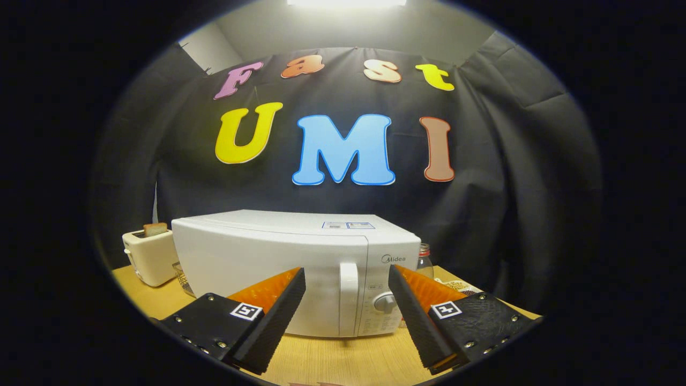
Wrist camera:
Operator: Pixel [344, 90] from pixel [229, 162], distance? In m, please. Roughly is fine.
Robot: roughly 0.56 m
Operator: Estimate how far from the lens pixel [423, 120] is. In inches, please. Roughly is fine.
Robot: 22 in, roughly.
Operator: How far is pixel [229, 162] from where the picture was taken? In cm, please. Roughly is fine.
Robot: 55 cm or so.
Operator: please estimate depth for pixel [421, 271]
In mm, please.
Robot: Maybe 246 mm.
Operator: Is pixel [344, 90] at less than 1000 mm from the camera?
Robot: Yes
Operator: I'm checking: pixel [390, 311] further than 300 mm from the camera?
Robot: No
